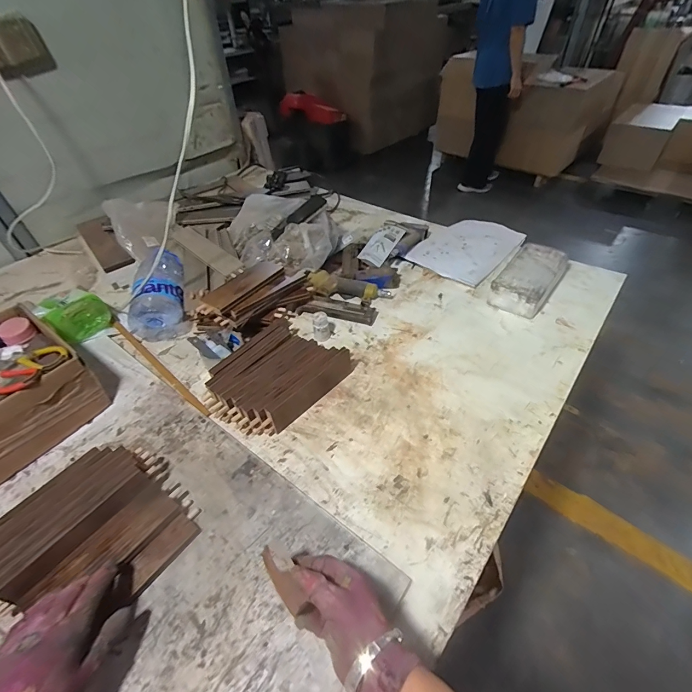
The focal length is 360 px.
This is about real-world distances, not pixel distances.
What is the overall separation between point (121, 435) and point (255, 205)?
648 mm

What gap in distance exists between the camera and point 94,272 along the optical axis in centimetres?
108.5

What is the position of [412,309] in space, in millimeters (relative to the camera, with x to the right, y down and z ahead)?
(156, -87, 855)

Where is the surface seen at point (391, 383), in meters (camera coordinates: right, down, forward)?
(0.088, 0.072, 0.697)

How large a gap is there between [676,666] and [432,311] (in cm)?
127.4

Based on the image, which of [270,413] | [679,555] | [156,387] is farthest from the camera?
[679,555]

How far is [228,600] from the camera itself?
45.0 centimetres

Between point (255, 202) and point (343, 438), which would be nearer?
point (343, 438)

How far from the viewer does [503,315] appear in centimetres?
80.3

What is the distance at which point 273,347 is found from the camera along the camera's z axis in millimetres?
700

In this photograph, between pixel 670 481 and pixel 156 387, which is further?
pixel 670 481

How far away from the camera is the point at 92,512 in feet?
1.583

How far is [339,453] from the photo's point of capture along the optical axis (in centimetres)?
59.9

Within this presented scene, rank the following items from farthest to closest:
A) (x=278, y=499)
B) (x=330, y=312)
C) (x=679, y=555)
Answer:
1. (x=679, y=555)
2. (x=330, y=312)
3. (x=278, y=499)

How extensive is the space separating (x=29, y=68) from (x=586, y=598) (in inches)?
86.67

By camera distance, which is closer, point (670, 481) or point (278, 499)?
point (278, 499)

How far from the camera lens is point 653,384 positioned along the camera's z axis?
182.7cm

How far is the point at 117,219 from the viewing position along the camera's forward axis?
934mm

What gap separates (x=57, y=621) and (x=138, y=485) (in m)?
0.174

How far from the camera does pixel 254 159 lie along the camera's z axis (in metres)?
1.567

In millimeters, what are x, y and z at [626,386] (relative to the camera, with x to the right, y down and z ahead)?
(1395, 200, 1809)

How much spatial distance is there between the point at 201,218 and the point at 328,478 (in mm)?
916

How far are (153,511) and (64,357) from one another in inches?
12.18
